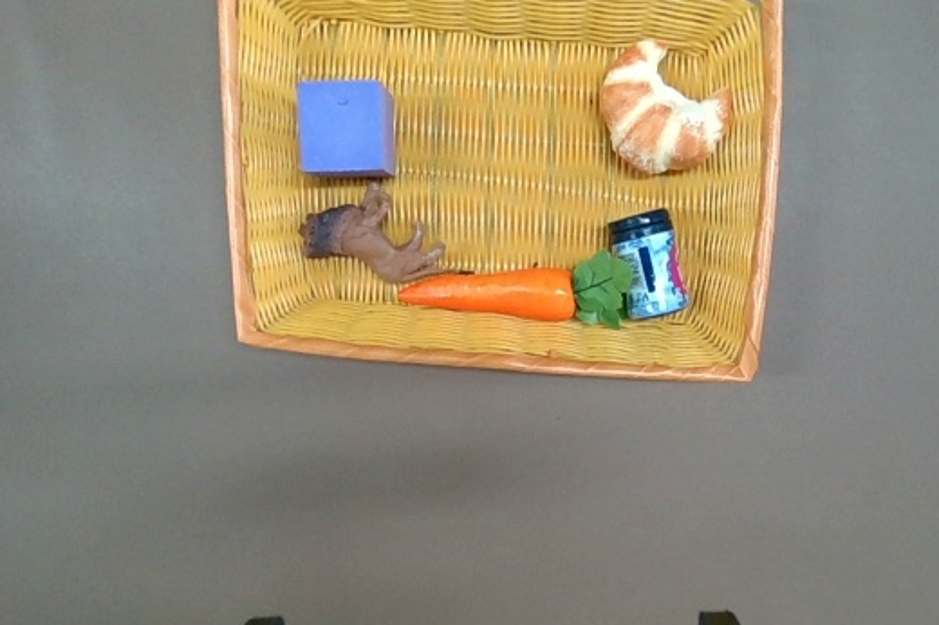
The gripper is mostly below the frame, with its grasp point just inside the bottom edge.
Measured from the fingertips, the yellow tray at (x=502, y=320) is 40.8 centimeters away.
